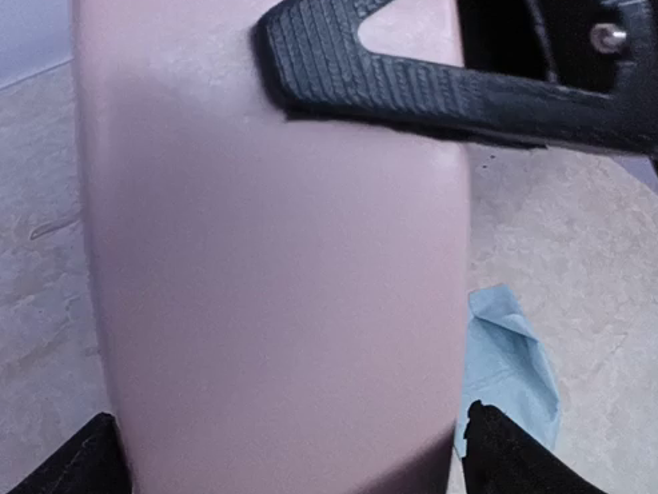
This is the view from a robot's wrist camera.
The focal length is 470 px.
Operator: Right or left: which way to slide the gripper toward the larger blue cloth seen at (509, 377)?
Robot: right
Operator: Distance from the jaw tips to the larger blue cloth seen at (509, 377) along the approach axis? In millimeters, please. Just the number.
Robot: 142
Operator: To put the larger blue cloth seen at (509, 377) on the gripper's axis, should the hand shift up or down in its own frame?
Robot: down
